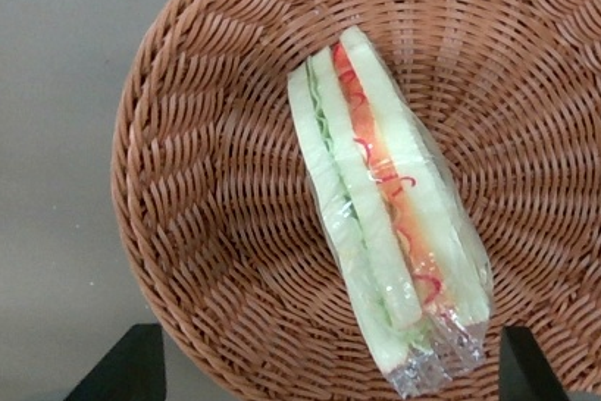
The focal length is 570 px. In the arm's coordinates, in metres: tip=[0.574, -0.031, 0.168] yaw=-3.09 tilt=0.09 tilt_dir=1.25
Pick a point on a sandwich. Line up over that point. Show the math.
Sandwich: at (382, 210)
Spot straight below the gripper: (352, 244)
Gap right in the picture: about 0.013 m
Gap up in the picture: about 0.012 m
Picture right, in the arm's axes = (cos(yaw), sin(yaw)) = (cos(-3.09), sin(-3.09)) = (-0.999, -0.052)
Picture up, in the arm's axes = (-sin(yaw), cos(yaw)) = (0.052, -0.999)
Move = gap right * picture right + gap up * picture up = 0.013 * (-0.999, -0.052) + 0.012 * (0.052, -0.999) = (-0.012, -0.013) m
Target = tip + move = (0.574, -0.031) + (-0.012, -0.013) = (0.562, -0.044) m
Distance to move = sqrt((-0.012)^2 + (-0.013)^2) = 0.018 m
Lined up before the move (within 0.02 m)? 0.018 < 0.02, so yes
